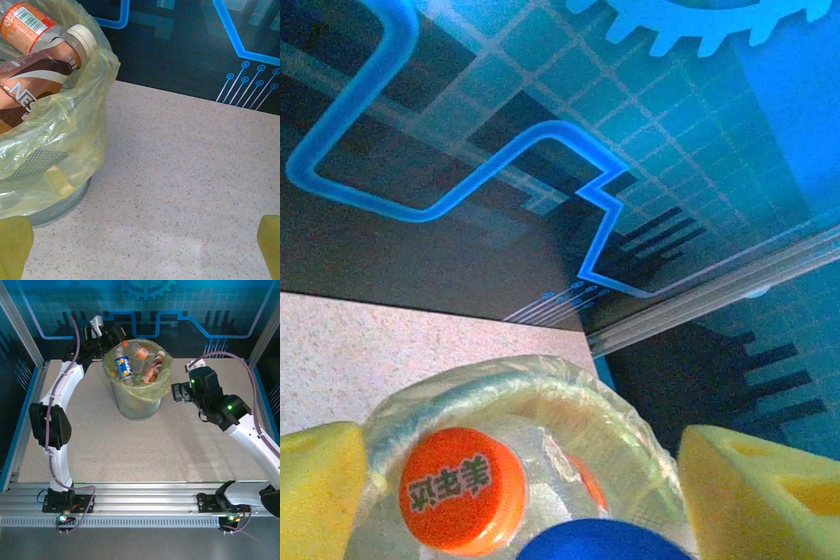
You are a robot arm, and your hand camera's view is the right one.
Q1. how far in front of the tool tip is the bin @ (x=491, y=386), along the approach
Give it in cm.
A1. About 5.6 centimeters, forward only.

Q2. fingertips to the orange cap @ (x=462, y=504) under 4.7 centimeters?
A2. Yes.

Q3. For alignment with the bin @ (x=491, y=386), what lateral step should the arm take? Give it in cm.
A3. Looks like 1.0 centimeters left.

